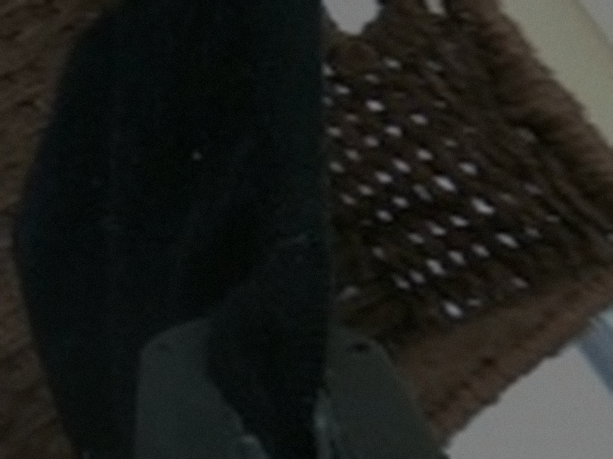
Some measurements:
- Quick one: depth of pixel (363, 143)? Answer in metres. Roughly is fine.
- 0.30 metres
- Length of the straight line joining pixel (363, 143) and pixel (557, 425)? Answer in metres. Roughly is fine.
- 0.13 metres
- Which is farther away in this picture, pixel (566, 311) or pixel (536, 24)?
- pixel (536, 24)
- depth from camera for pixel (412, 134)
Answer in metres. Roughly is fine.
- 0.28 metres
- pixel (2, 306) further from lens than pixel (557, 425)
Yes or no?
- no
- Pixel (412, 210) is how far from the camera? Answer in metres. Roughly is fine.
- 0.30 metres
